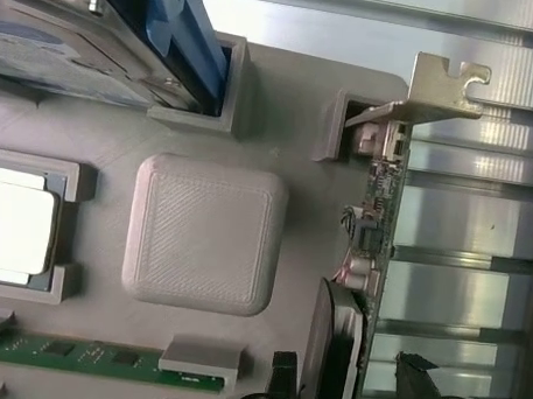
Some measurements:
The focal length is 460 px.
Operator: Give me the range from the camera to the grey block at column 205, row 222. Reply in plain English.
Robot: Looks like 8.7 cm.
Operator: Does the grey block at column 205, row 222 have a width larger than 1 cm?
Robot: Yes.
